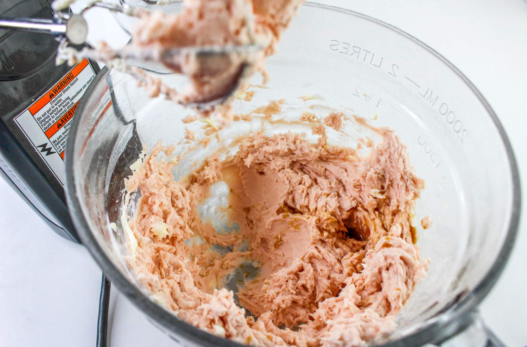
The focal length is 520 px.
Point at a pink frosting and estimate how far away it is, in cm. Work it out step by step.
Location: (288, 238)
Opposite edges: (136, 238), (417, 247)
Size in pixels = sqrt((417 - 136)^2 + (247 - 238)^2) = 281 px
True size: about 16.1 cm
Depth = focal length * true size / size in pixels = 520 * 16.1 / 281 = 29.8 cm
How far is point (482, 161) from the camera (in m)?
0.256
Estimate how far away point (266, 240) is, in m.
0.330
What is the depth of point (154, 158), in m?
0.302
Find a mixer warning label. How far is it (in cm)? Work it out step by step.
Location: (56, 116)
Opposite edges: (40, 155), (84, 59)
Size in pixels = sqrt((84 - 40)^2 + (155 - 59)^2) = 106 px
True size: about 5.5 cm
Depth = focal length * true size / size in pixels = 520 * 5.5 / 106 = 27.0 cm
